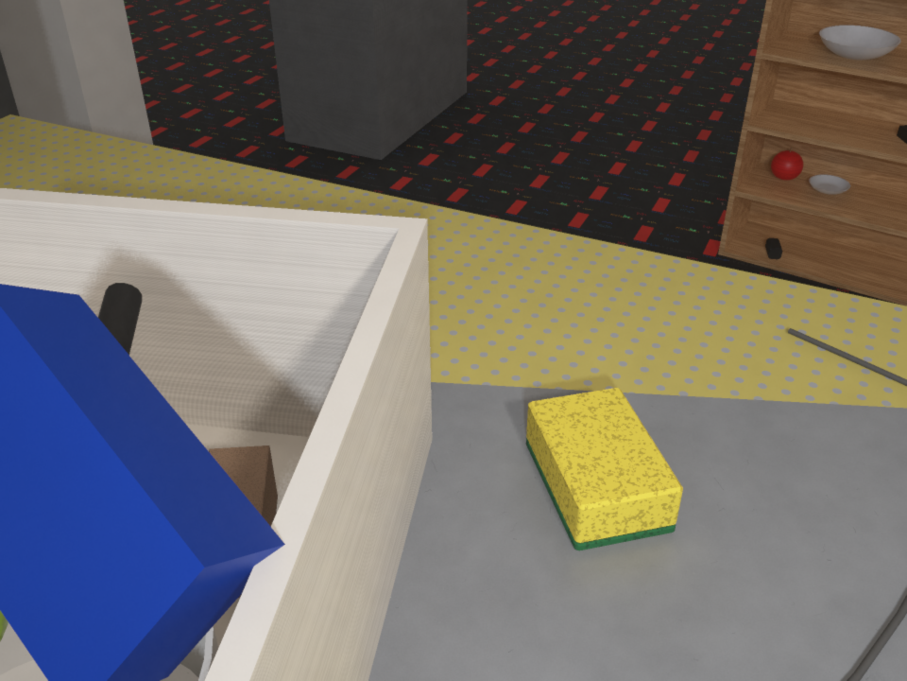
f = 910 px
[request] Depth to the point at <325, 422>, please. (in millimeters) Roughly is fine.
[reply] 381
[request] Quick one: the sponge seen at <602, 469> or the point at <513, 346>, which is farther out from the camera?
[reply] point at <513, 346>
[request] Could you estimate how far the point at <651, 203> is from the camera (millimeters)? Roughly is fine.
[reply] 2266
[request] What distance is the point at <890, 664> from the camera at (millimeters)? Roughly is fine.
[reply] 480
[request] I want to know how far the point at <443, 360> is from the sponge seen at <602, 469>. (in millimeters) Roughly is fine.
[reply] 191
